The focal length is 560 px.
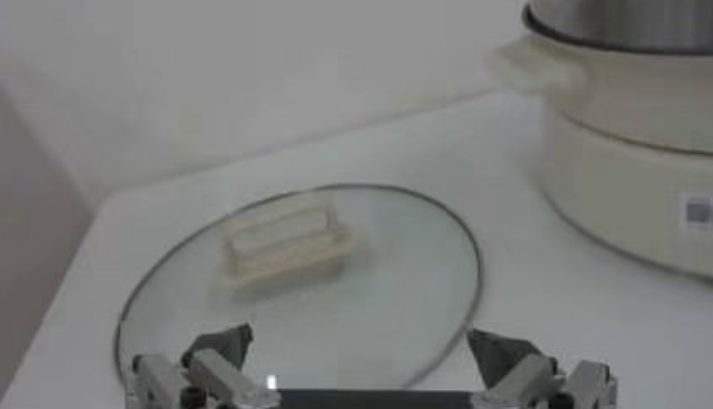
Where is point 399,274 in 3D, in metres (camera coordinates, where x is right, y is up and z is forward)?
(0.032, -0.051, 0.417)

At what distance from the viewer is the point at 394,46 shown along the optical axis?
2.058 feet

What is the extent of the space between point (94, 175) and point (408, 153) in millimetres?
370

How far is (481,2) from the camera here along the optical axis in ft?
2.025

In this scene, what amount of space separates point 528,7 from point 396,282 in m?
0.216

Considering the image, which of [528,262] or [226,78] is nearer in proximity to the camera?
[528,262]

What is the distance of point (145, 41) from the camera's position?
584 mm

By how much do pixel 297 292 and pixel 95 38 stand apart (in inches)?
14.41

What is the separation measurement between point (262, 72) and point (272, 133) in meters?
0.073

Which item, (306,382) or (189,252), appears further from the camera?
(189,252)

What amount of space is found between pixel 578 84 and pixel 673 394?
177mm

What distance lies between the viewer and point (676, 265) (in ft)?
1.135

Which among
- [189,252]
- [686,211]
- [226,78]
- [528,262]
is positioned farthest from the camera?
[226,78]

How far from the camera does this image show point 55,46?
573 mm

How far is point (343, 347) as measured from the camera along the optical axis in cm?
36.8

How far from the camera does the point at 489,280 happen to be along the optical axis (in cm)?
39.2

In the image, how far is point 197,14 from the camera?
1.900ft

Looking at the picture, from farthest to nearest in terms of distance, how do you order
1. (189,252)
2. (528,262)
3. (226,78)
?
(226,78), (189,252), (528,262)

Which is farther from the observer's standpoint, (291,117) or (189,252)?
(291,117)

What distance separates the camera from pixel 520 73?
0.356 m

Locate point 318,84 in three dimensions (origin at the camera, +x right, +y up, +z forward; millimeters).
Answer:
(-44, 137, 635)

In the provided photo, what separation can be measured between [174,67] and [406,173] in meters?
0.281

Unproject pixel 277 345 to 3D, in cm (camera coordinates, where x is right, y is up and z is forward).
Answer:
(-5.4, -9.6, 38.1)
